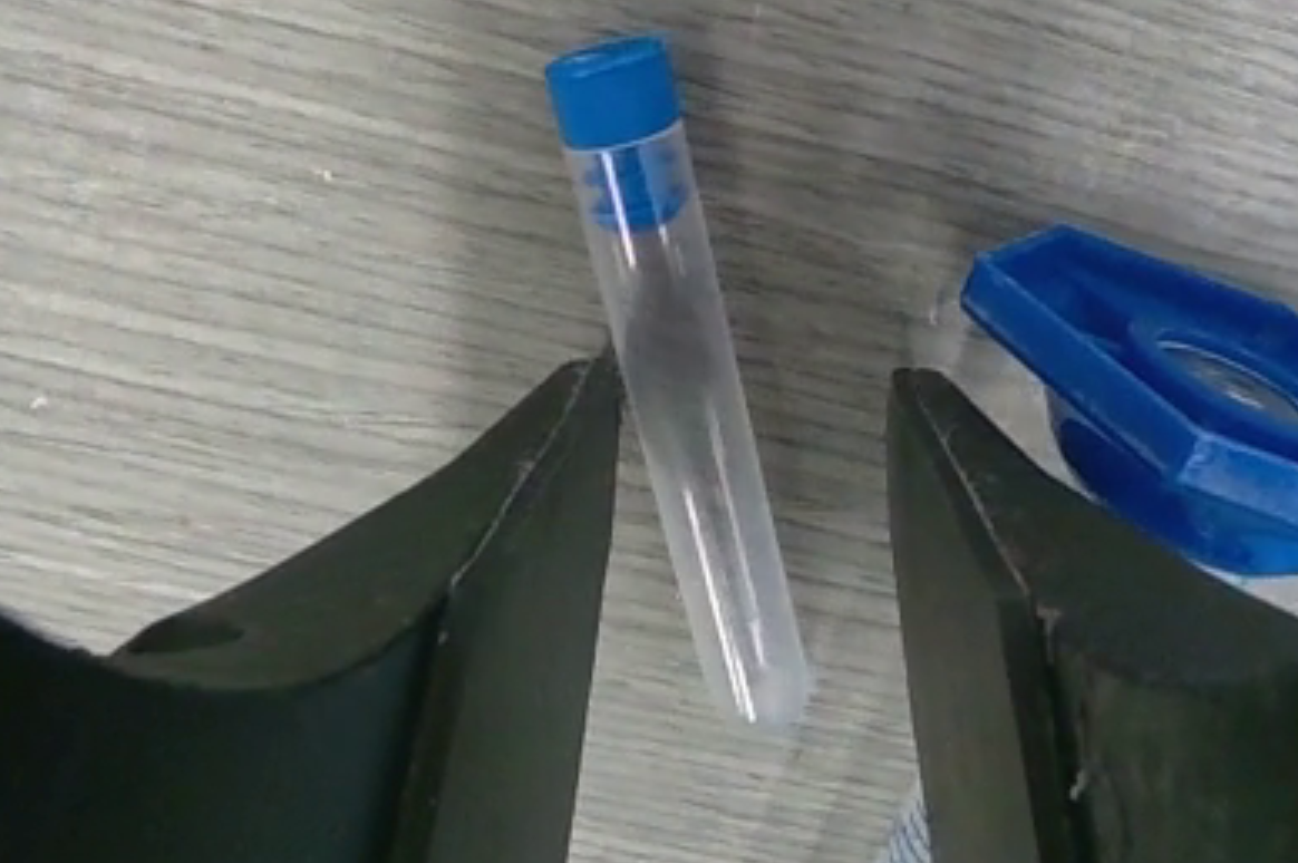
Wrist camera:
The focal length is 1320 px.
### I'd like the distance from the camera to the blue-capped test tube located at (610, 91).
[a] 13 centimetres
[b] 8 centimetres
a

